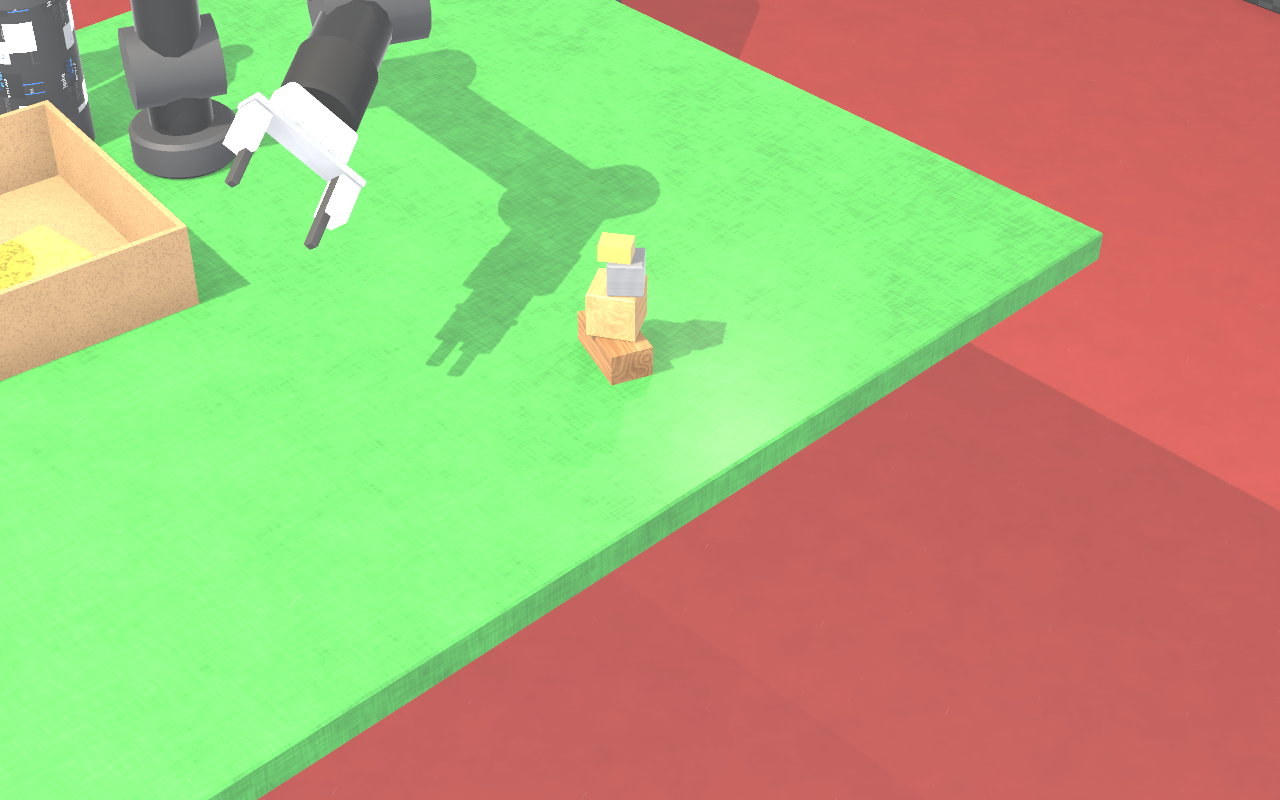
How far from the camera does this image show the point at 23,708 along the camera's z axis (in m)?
1.254

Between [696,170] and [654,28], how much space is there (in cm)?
28.2

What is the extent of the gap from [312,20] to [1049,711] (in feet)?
4.229

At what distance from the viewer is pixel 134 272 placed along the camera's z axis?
5.107 ft

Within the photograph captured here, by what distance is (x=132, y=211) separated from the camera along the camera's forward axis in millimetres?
1641

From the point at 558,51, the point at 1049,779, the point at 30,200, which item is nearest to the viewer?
the point at 30,200

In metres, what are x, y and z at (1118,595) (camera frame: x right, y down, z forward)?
(0.609, 0.249, 2.500)

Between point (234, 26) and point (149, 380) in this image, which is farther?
point (234, 26)

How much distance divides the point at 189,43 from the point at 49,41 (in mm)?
126

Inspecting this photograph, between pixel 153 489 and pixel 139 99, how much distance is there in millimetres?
446

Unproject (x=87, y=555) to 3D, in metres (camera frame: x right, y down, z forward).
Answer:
(-0.385, 0.108, 1.369)

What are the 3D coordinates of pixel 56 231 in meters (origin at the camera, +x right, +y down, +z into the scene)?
(-0.503, -0.145, 1.692)

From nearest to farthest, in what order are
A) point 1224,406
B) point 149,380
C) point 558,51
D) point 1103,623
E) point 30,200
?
point 149,380 → point 30,200 → point 558,51 → point 1103,623 → point 1224,406

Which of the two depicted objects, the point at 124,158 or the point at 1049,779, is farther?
the point at 1049,779

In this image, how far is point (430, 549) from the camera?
4.513 ft

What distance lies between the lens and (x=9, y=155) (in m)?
1.725

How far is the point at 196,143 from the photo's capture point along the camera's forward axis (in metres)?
1.749

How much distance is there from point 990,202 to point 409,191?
0.517m

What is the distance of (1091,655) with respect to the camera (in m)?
2.415

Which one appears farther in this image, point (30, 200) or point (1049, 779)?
point (1049, 779)

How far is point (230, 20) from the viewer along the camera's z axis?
6.607 feet

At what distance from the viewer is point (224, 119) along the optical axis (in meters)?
1.782

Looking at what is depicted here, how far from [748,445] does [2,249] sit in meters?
0.648
